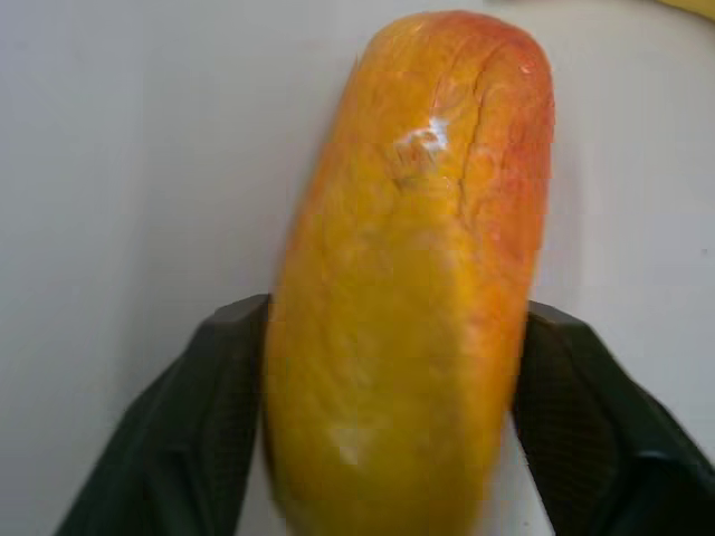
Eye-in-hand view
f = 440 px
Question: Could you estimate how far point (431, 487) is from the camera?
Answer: 6.4 centimetres.

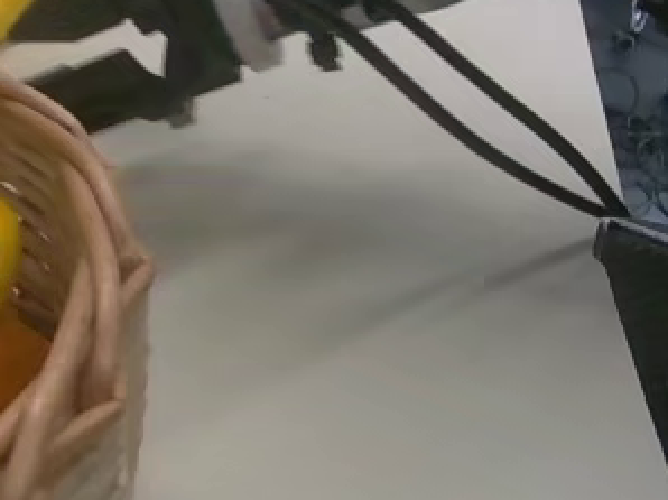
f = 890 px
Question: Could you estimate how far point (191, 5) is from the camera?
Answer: 30.7 centimetres.

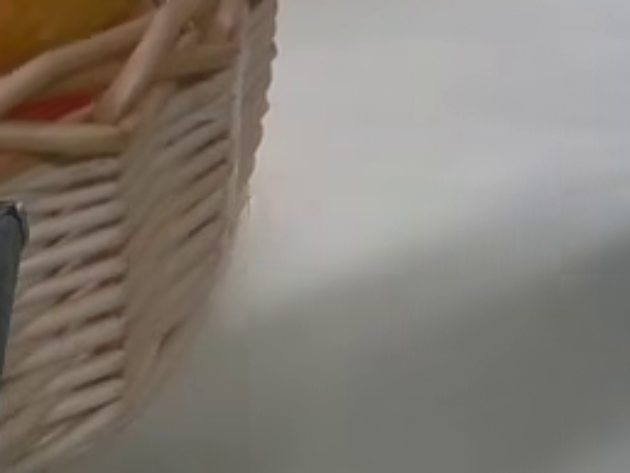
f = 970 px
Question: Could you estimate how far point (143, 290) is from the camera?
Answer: 18.0 centimetres.

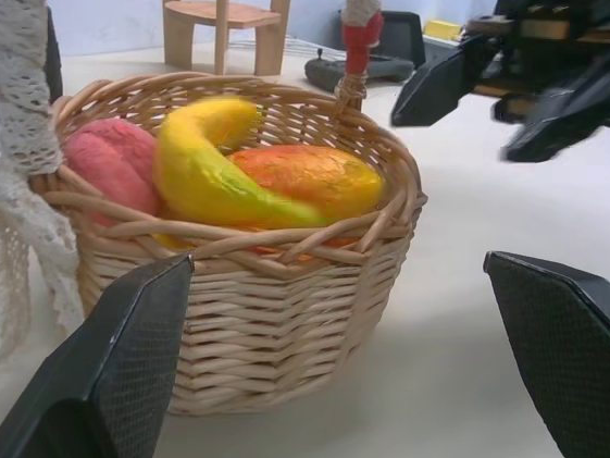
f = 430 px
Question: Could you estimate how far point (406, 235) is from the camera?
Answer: 18.2 centimetres.

